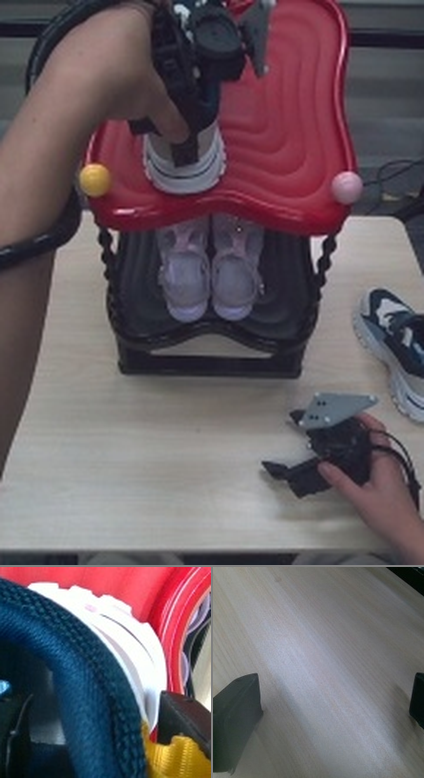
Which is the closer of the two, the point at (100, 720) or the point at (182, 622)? The point at (100, 720) sits closer.
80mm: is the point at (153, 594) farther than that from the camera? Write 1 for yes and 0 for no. 1
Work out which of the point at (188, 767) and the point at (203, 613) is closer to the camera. The point at (188, 767) is closer.
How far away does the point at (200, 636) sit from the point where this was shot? The camera is 444mm from the point at (200, 636).
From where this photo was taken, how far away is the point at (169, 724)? Maybe 99mm.
